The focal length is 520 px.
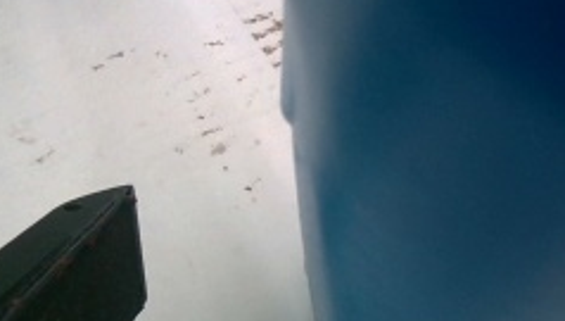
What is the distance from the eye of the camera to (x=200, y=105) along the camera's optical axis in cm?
22.3

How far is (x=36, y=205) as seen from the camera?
197mm

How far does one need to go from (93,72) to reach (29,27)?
0.05m

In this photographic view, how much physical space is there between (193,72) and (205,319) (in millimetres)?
114

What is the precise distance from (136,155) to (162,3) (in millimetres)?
97

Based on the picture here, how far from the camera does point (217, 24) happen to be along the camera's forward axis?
0.26 metres

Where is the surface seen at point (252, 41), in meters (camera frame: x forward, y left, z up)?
(0.246, 0.013, 0.055)

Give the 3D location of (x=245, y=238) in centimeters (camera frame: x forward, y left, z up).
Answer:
(18.2, 1.2, -2.8)

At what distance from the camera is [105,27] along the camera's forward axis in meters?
0.26

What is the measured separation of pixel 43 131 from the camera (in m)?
0.22

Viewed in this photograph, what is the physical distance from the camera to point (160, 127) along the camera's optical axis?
0.22 m

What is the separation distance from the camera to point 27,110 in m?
0.23

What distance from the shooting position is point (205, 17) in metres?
0.26

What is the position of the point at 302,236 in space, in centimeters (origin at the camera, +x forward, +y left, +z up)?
(18.2, -0.8, -2.7)

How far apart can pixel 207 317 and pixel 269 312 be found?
20 millimetres

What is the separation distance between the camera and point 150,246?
18.3 centimetres
